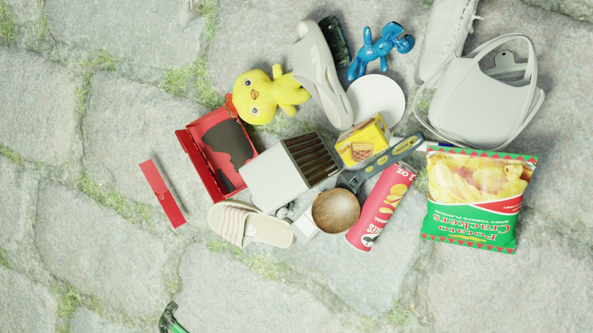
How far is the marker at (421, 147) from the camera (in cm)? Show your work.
Opposite edges: (390, 138), (452, 146)
True size parallel to the image plane ≈ 13.8 cm
Size in the image = √((452 − 390)² + (146 − 138)²) = 63 px
Focal length ≈ 430 px
Distance = focal length × true size ÷ size in the image = 430 × 13.8 ÷ 63 = 94.2 cm
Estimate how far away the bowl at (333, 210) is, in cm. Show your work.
Opposite edges: (311, 210), (360, 210)
True size parallel to the image plane ≈ 11.5 cm
Size in the image = 360 − 311 = 49 px
Distance = focal length × true size ÷ size in the image = 430 × 11.5 ÷ 49 = 100.9 cm
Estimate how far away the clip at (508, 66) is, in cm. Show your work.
Opposite edges: (496, 55), (524, 75)
True size parallel to the image plane ≈ 6.8 cm
Size in the image = √((524 − 496)² + (75 − 55)²) = 34 px
Distance = focal length × true size ÷ size in the image = 430 × 6.8 ÷ 34 = 86.0 cm
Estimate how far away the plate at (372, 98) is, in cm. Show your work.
Opposite edges: (348, 98), (405, 98)
True size parallel to the image plane ≈ 12.8 cm
Size in the image = 405 − 348 = 57 px
Distance = focal length × true size ÷ size in the image = 430 × 12.8 ÷ 57 = 96.6 cm
